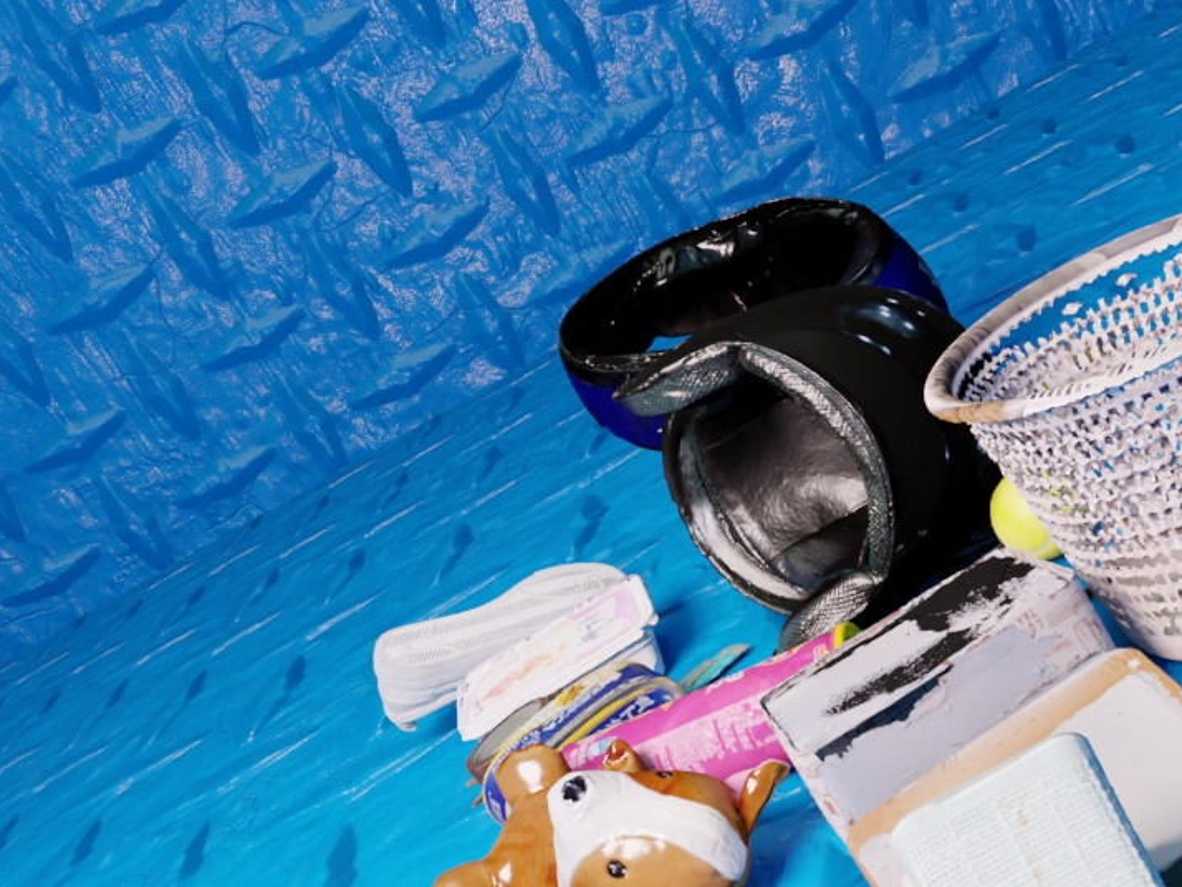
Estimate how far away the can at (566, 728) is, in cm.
103.3
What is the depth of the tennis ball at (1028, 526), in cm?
101.5
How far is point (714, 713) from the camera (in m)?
0.913
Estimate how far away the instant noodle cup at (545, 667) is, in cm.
120.3
